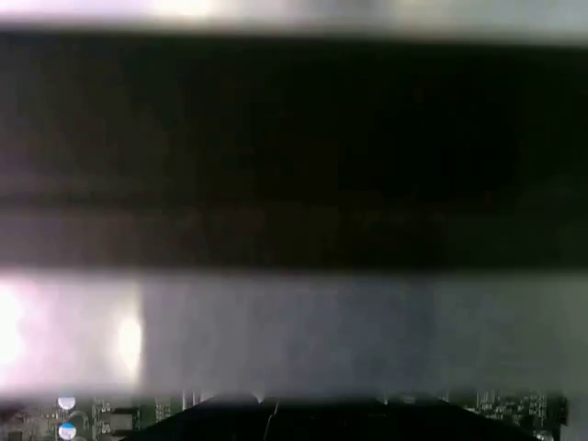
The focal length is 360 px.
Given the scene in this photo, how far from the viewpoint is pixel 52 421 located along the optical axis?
0.171m

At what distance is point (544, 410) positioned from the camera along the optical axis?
181mm

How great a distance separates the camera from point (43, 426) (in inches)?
6.73

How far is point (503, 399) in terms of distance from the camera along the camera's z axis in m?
0.180

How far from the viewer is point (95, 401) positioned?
17.1 cm

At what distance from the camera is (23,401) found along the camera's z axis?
0.170m
